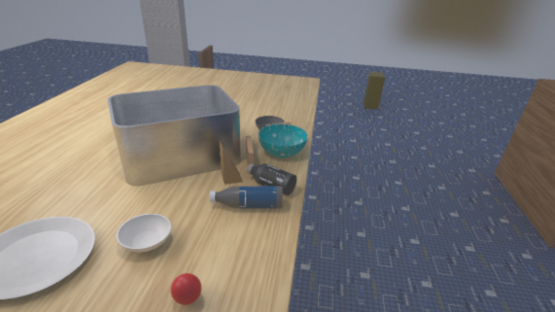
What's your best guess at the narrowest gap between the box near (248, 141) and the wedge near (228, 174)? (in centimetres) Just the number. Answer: 2.7
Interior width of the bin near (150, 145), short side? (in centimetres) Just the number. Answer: 24.3
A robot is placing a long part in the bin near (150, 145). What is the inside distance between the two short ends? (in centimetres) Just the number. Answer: 33.2
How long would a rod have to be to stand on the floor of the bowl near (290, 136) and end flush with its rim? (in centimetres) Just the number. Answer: 6.8
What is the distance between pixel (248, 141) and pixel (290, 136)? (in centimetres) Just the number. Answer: 19.0
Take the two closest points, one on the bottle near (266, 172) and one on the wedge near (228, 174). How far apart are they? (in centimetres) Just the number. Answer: 2.4
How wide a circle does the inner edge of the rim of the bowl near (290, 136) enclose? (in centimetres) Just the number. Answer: 16.0
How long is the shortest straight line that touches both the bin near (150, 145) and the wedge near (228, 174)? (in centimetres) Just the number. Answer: 2.9
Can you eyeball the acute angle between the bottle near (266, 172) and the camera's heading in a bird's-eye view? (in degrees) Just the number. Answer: 58
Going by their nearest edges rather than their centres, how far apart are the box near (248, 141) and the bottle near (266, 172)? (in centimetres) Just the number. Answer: 1.3
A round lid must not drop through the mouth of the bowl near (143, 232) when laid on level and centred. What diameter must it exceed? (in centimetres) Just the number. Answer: 10.9
